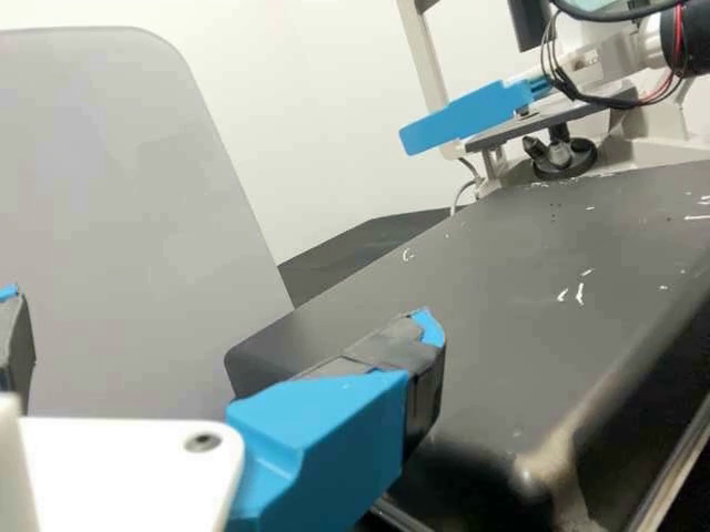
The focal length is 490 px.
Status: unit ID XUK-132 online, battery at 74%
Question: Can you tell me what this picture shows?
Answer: It shows blue and white gripper parts in the foreground over a dark tabletop with white marks, with a grey panel on the left and more mechanical equipment with wires at the upper right.

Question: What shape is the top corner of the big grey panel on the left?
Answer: The top corner of the grey panel is smoothly rounded.

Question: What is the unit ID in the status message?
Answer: The unit ID is XUK-132.

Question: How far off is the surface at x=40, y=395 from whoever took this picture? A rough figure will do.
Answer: ~277 millimeters

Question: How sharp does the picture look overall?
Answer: Slightly soft and a bit grainy

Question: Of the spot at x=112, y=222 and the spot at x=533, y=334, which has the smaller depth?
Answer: The spot at x=533, y=334

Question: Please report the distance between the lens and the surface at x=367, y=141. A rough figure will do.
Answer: ~1078 millimeters

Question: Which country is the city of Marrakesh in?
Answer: Marrakesh is in Morocco.

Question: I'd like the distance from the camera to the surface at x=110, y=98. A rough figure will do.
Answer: ~318 millimeters

